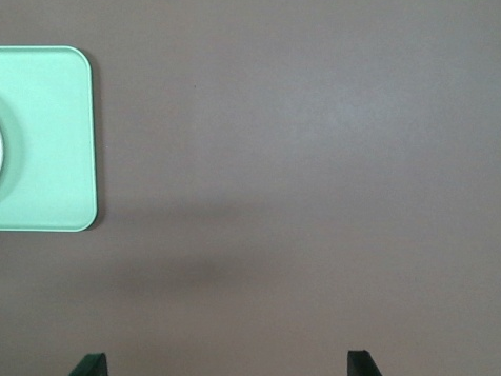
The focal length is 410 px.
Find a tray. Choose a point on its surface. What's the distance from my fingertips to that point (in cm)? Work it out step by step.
Where the fingertips would meet: pixel (228, 357), depth ≈ 16.4 cm
Tray: pixel (34, 86), depth ≈ 58.5 cm
Ahead = object depth − fingertip depth = 58.5 − 16.4 = 42.1 cm
Right of the fingertips ≈ -30.9 cm
Down from the fingertips ≈ -23.7 cm
Distance = √(ahead² + right² + down²) = √(42.1² + (-30.9)² + (-23.7)²) = 57.3 cm
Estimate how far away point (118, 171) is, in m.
0.60
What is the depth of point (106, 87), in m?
0.59
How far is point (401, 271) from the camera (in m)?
0.61
